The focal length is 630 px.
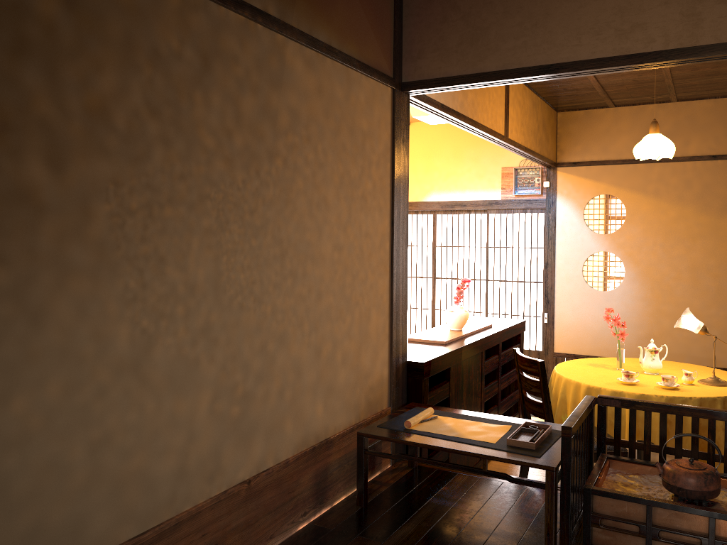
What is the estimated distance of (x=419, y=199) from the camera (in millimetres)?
7571

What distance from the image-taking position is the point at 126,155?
1.82 metres

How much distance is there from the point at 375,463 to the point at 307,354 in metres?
0.90

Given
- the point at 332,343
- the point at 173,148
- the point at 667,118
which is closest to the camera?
the point at 173,148

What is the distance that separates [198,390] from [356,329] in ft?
3.50

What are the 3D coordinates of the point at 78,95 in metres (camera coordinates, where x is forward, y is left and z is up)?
(1.68, 0.76, 0.42)

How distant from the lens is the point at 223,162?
2.18m

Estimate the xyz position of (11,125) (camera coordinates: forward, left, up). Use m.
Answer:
(1.52, 0.85, 0.31)

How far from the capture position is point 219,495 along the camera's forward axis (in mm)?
2181

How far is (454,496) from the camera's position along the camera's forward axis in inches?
117

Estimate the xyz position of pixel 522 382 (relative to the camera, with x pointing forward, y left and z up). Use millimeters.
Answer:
(3916, -987, -800)

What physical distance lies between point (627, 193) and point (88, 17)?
19.3 feet

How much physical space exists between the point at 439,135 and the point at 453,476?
195 inches

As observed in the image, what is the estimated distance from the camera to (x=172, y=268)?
1.98m

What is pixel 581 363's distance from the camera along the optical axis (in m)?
4.90

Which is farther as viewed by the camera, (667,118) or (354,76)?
(667,118)

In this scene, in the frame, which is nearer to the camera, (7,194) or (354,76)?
(7,194)

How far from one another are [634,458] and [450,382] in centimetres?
125

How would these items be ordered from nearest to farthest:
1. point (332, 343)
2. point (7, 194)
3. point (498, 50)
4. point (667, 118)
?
point (7, 194) → point (332, 343) → point (498, 50) → point (667, 118)

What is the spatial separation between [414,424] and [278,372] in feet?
2.56

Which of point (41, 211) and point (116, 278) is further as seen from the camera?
point (116, 278)

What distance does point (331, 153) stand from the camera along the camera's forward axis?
2801 mm

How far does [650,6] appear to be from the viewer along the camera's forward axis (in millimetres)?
2792
